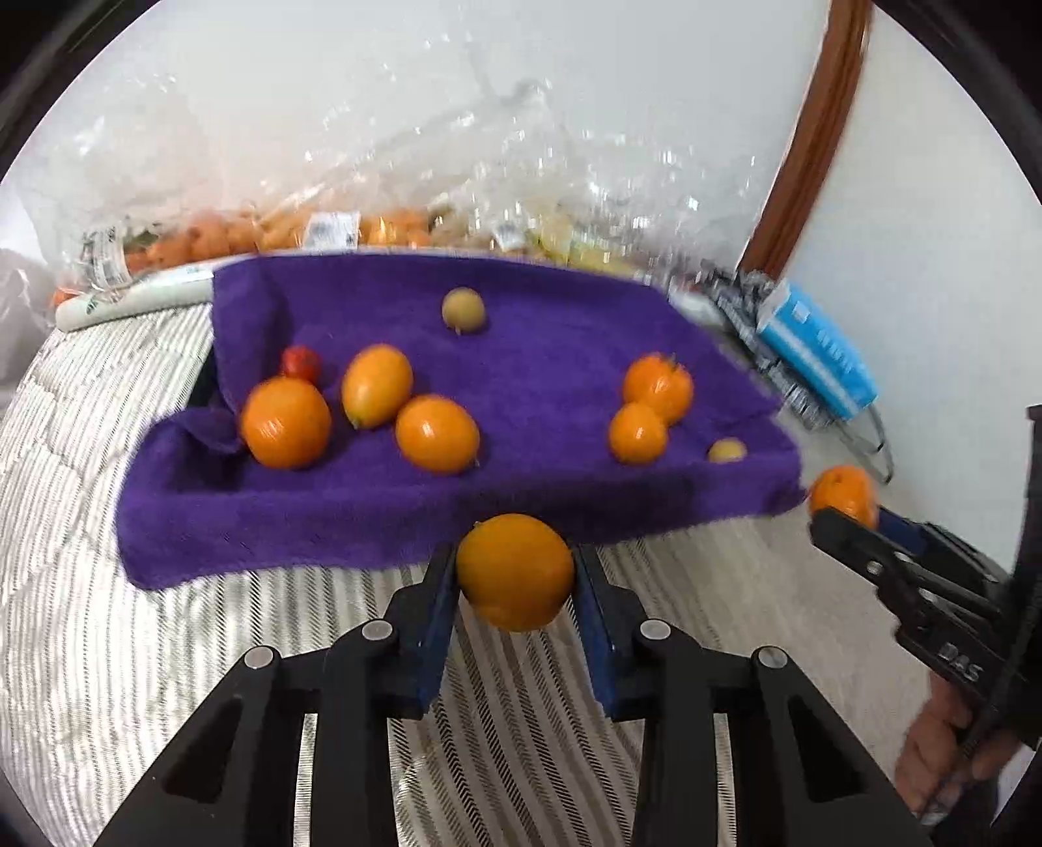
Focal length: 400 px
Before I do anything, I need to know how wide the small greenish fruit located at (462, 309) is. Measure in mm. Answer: approximately 28 mm
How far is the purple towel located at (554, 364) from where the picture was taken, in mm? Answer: approximately 256 mm
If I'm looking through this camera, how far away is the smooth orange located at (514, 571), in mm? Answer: approximately 99 mm
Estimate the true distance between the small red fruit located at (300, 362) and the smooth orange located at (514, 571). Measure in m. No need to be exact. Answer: approximately 0.15 m
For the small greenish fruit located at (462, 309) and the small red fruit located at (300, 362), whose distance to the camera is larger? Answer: the small greenish fruit
